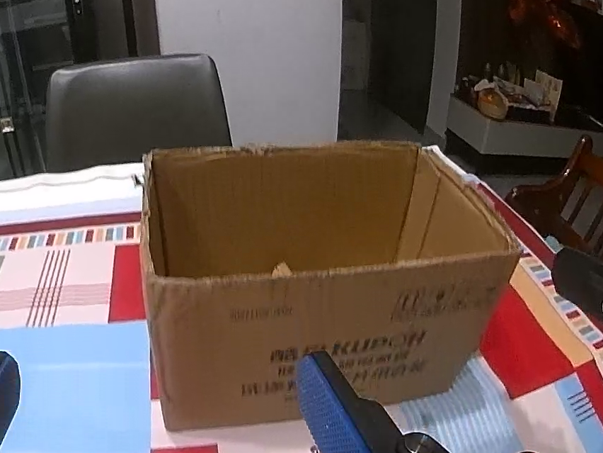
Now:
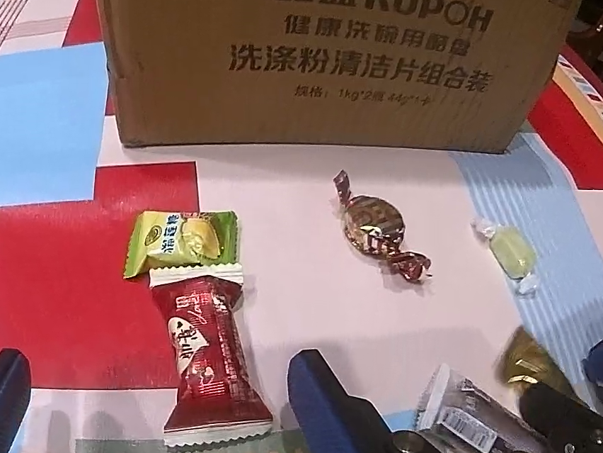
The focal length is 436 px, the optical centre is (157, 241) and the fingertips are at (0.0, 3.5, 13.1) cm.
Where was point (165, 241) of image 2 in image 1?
out of view
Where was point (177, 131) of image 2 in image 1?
[204, 424]
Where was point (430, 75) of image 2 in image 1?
[380, 374]
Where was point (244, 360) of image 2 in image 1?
out of view
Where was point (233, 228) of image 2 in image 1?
out of view
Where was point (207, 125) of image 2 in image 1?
[226, 418]
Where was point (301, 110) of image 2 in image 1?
[289, 406]
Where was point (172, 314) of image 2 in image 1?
out of view
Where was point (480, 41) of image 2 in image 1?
[416, 348]
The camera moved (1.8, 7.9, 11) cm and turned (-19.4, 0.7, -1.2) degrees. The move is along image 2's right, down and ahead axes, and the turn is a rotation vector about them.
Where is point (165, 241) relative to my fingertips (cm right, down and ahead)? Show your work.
Same point in image 1: out of view, so can't triangulate
Depth ≈ 16.9 cm
Right of the camera = (x - centre x) × depth / focal length = (165 - 157) × 16.9 / 436 = 0.3 cm
Down from the camera = (y - centre y) × depth / focal length = (241 - 241) × 16.9 / 436 = 0.0 cm
From the fingertips = (right, down, depth) - fingertips = (0.3, 0.0, 16.9) - (0.0, 3.5, 13.1) = (0.3, -3.5, 3.8) cm
Between the fingers? no
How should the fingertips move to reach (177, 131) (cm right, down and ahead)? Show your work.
Same point in image 1: (204, 424)
Lens distortion: too large to triangulate
Depth ≈ 20.4 cm
Right of the camera ≈ 0.9 cm
Down from the camera ≈ -5.3 cm
From the fingertips = (right, down, depth) - fingertips = (0.9, -5.3, 20.4) - (0.0, 3.5, 13.1) = (0.9, -8.8, 7.3) cm
Between the fingers? no
